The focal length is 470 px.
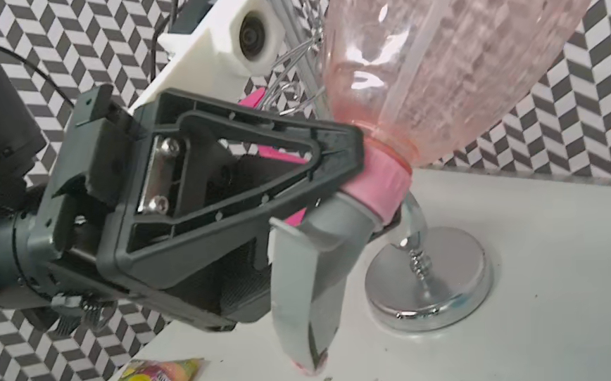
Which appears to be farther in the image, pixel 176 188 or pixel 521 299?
pixel 521 299

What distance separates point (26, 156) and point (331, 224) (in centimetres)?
15.4

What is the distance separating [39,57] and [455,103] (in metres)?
0.653

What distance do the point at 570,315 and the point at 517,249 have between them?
0.100 m

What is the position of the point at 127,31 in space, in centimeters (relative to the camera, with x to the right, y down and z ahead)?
(-28.0, -23.3, 69.5)

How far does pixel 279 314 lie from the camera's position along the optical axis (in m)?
0.164

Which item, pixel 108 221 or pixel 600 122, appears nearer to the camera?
pixel 108 221

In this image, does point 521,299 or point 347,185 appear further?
point 521,299

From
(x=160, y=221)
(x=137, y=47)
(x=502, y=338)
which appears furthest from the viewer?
(x=137, y=47)

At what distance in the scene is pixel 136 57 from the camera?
71.0 centimetres

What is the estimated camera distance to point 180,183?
0.163m

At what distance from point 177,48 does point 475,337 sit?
40.3 centimetres

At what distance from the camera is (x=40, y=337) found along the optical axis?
2.173 ft

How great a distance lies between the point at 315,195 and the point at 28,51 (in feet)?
2.077

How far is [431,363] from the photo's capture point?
0.484 metres

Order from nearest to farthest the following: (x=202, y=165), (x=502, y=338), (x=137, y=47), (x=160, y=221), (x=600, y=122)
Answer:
1. (x=160, y=221)
2. (x=202, y=165)
3. (x=502, y=338)
4. (x=600, y=122)
5. (x=137, y=47)

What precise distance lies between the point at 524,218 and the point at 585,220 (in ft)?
0.199

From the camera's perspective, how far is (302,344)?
0.169 m

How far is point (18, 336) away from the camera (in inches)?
25.35

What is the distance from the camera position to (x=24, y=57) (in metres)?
0.608

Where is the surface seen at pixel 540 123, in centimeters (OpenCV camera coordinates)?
(29.2, -8.3, 63.5)

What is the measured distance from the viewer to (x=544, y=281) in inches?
20.24

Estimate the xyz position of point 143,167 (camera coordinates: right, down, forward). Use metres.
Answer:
(-0.057, -0.007, 0.159)
